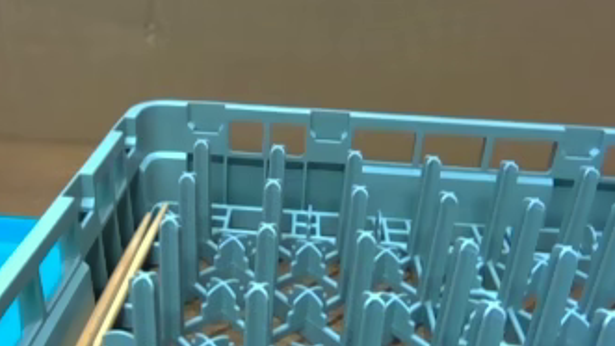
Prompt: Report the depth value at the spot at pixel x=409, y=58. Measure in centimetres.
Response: 58.1 cm

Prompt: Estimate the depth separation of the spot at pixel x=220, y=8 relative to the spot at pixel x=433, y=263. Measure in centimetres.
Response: 16.5 cm

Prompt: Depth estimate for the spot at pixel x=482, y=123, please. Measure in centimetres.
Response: 45.1 cm

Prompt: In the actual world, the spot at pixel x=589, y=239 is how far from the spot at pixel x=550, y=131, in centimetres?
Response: 8.4 cm

